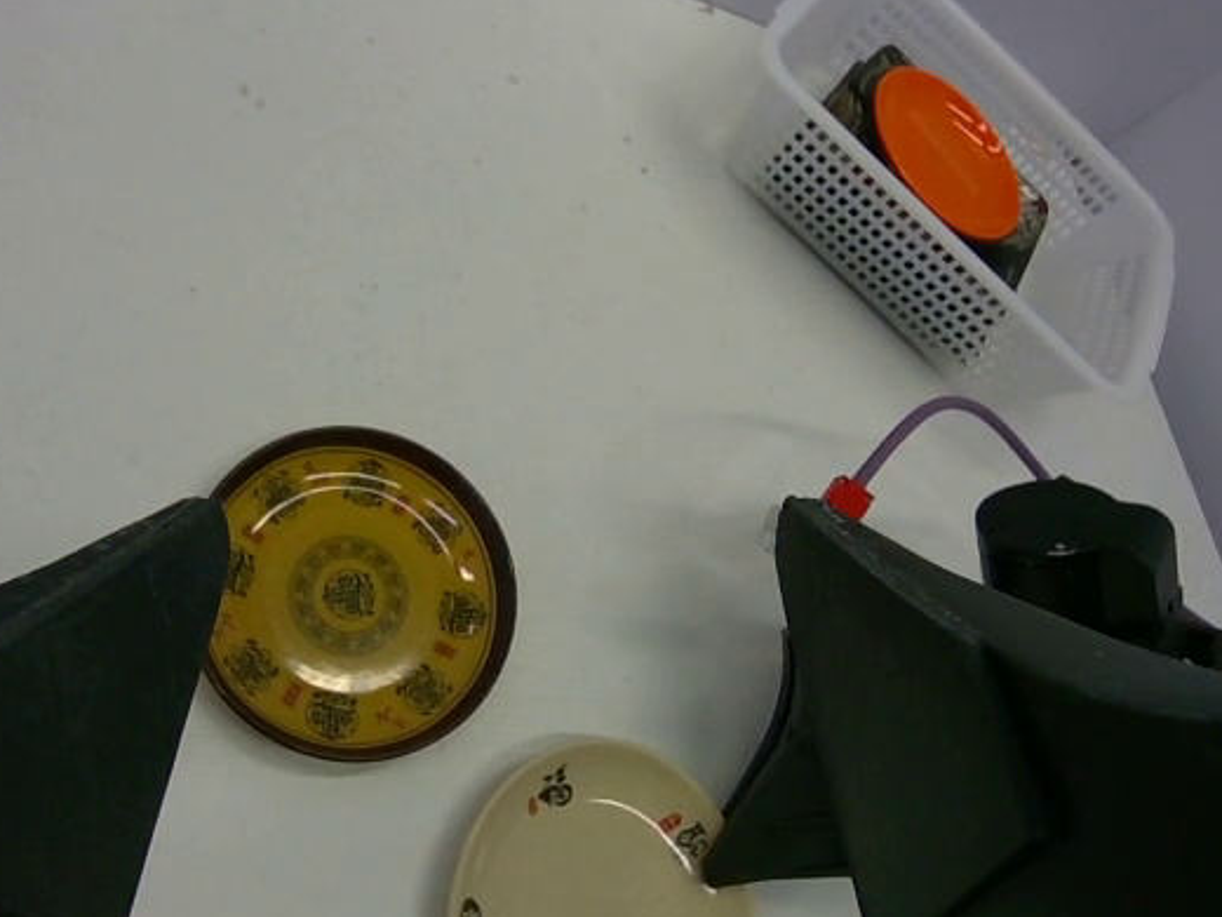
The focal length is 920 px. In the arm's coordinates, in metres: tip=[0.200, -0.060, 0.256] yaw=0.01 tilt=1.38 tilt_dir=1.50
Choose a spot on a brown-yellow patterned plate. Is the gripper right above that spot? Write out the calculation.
Brown-yellow patterned plate: pixel (365, 626)
Spot straight below the gripper: (244, 739)
Gap right in the image ≈ 0.046 m
Gap up in the image ≈ 0.051 m
Image right, in the arm's axes = (cos(yaw), sin(yaw)) = (cos(0.01), sin(0.01)) = (1.000, 0.010)
Image up, in the arm's axes = (-sin(yaw), cos(yaw)) = (-0.010, 1.000)
Move = gap right × image right + gap up × image up = 0.046 × (1.000, 0.010) + 0.051 × (-0.010, 1.000) = (0.045, 0.051) m
Goal = tip + move = (0.200, -0.060) + (0.045, 0.051) = (0.245, -0.009) m
Distance to move = √(0.045² + 0.051²) = 0.068 m
Lined up (within 0.02 m)? 0.068 ≥ 0.02, so no
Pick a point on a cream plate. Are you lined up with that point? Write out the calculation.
Cream plate: pixel (579, 868)
Spot straight below the gripper: (244, 739)
Gap right in the image ≈ 0.149 m
Gap up in the image ≈ -0.046 m
Image right, in the arm's axes = (cos(yaw), sin(yaw)) = (cos(0.01), sin(0.01)) = (1.000, 0.010)
Image up, in the arm's axes = (-sin(yaw), cos(yaw)) = (-0.010, 1.000)
Move = gap right × image right + gap up × image up = 0.149 × (1.000, 0.010) + (-0.046) × (-0.010, 1.000) = (0.149, -0.045) m
Goal = tip + move = (0.200, -0.060) + (0.149, -0.045) = (0.349, -0.105) m
Distance to move = √(0.149² + (-0.045)²) = 0.156 m
Lined up (within 0.02 m)? 0.156 ≥ 0.02, so no
